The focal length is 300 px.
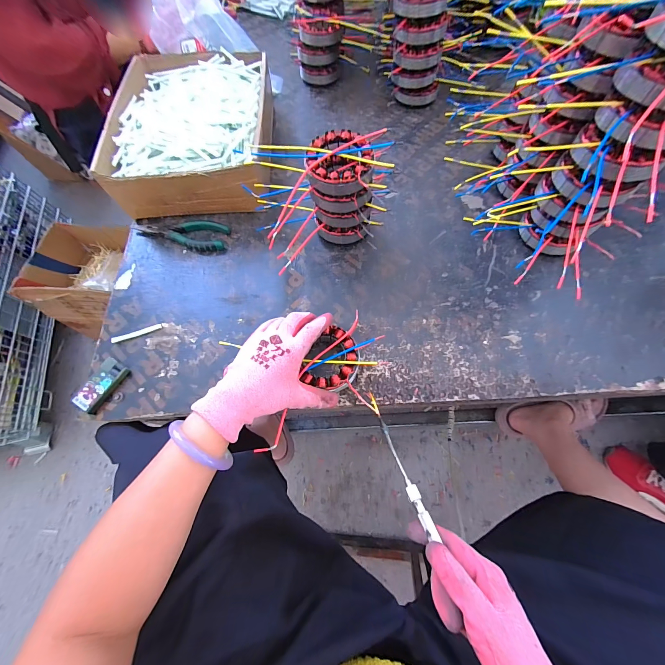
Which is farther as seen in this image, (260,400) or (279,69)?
(279,69)

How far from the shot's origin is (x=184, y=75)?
0.547m

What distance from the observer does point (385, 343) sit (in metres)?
0.400

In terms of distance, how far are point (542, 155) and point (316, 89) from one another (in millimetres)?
487

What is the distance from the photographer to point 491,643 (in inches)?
8.84

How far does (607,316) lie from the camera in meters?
0.400

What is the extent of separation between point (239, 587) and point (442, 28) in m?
0.859

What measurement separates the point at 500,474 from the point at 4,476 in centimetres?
147.4

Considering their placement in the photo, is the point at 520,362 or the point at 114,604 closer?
the point at 114,604

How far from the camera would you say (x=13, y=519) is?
2.813 ft

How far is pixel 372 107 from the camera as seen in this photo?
0.615 meters

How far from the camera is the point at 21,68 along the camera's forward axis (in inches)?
24.19

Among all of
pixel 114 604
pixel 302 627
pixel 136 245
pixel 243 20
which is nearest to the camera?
pixel 114 604

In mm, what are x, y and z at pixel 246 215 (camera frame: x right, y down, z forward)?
(-145, -196, 498)

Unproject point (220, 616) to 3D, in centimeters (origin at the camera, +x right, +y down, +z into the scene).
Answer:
(-11.0, 27.8, 29.0)

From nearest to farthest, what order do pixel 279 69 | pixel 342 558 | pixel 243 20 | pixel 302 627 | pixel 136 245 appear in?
pixel 302 627 → pixel 342 558 → pixel 136 245 → pixel 279 69 → pixel 243 20

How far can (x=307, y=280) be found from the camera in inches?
17.60

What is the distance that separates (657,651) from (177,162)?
0.806m

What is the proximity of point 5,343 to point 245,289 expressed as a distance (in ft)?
2.836

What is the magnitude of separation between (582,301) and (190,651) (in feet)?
1.951

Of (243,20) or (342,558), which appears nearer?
(342,558)

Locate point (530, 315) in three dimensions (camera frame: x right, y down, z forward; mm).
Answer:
(272, -23, 408)

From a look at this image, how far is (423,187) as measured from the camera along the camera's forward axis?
51.8cm
